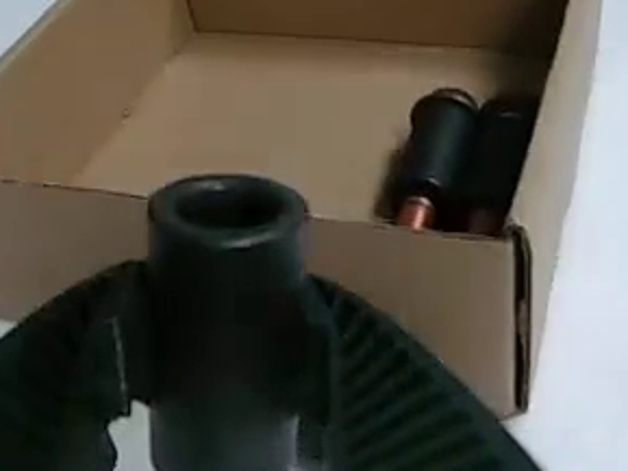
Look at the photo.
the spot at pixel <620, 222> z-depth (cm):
32
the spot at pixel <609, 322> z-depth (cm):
29
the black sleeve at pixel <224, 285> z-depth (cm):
12
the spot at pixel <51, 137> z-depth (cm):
35
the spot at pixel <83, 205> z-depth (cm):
27
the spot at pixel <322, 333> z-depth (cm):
13
